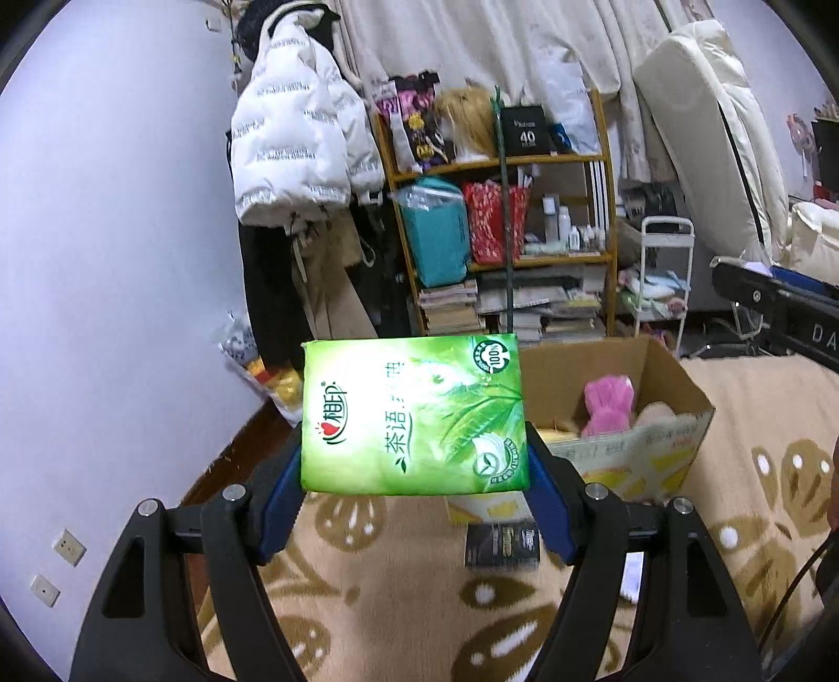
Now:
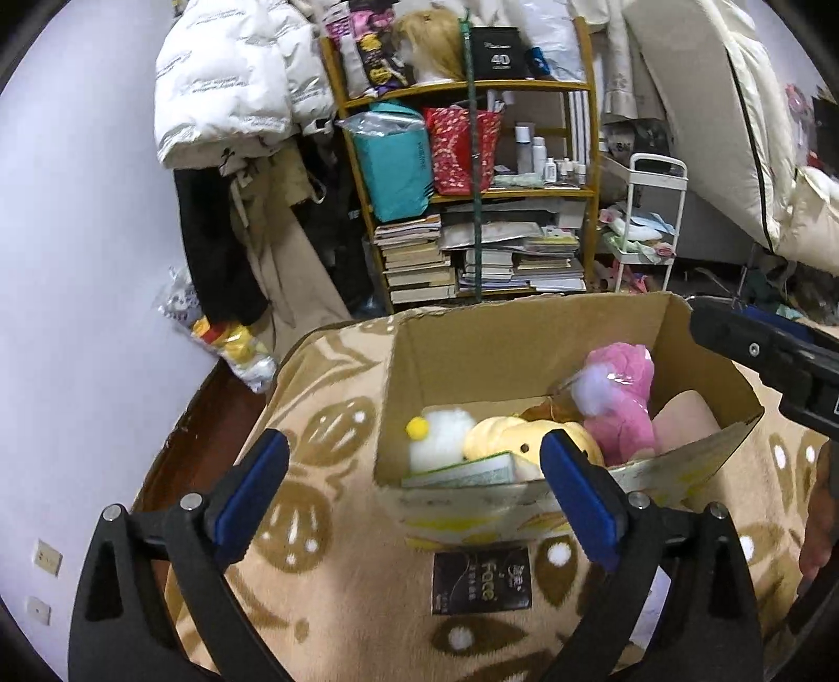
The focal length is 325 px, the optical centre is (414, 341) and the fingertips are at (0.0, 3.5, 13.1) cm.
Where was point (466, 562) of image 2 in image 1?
[491, 528]
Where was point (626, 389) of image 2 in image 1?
[611, 406]
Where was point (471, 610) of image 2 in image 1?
[494, 564]
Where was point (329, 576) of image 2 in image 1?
[380, 551]
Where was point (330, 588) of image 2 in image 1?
[380, 560]
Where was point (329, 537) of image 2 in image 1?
[383, 521]
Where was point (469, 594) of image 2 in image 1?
[493, 551]
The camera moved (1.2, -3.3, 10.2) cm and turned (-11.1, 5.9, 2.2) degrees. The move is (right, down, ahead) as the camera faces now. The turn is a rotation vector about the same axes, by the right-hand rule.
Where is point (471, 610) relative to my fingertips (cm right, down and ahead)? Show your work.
Same point in image 1: (494, 564)
Lens distortion: too large to triangulate
Estimated depth ≈ 14.6 cm
Right of the camera ≈ 3.5 cm
Down from the camera ≈ 16.5 cm
From the fingertips = (right, down, depth) − fingertips = (3.5, 16.5, 14.6) − (0.0, 3.5, 13.1) = (3.5, 13.0, 1.5) cm
Between the fingers? no
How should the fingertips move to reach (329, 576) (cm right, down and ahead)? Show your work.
Same point in image 1: (380, 551)
Lens distortion: too large to triangulate
Estimated depth ≈ 20.2 cm
Right of the camera ≈ -6.8 cm
Down from the camera ≈ 18.6 cm
From the fingertips = (right, down, depth) − fingertips = (-6.8, 18.6, 20.2) − (0.0, 3.5, 13.1) = (-6.8, 15.1, 7.1) cm
Between the fingers? no
